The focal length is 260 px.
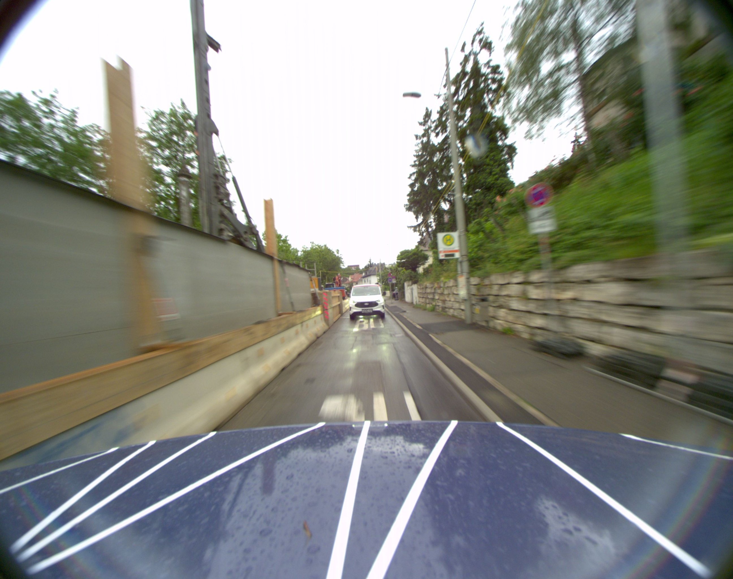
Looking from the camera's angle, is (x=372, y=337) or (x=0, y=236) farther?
(x=372, y=337)

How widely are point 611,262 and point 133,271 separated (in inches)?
256

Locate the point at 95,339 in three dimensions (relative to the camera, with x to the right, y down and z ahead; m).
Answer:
(-2.47, 0.42, 2.33)

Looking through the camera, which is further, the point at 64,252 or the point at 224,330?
the point at 224,330

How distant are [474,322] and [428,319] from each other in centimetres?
315

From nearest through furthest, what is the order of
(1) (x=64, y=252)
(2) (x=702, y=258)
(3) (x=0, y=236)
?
(3) (x=0, y=236) → (1) (x=64, y=252) → (2) (x=702, y=258)

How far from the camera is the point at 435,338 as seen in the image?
7573 millimetres

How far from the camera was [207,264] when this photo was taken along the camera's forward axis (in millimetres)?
4038

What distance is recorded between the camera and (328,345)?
324 inches

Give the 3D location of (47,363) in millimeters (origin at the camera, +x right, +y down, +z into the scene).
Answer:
(-2462, 549, 1979)

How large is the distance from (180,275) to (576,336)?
6.46 meters

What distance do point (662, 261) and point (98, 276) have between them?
21.7ft

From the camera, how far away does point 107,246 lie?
97.7 inches

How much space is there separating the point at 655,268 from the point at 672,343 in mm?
1010

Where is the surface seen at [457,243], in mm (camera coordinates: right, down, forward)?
(3102, -1701, 8962)

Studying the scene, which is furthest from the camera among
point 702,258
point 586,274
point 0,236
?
point 586,274

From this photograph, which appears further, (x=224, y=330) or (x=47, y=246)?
(x=224, y=330)

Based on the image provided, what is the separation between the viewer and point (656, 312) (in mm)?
3382

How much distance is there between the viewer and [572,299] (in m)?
4.81

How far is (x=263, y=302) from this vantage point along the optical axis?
5.99m

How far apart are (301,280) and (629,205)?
880 cm

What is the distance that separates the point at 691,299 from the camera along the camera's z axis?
3015mm

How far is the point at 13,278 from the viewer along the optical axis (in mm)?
1837
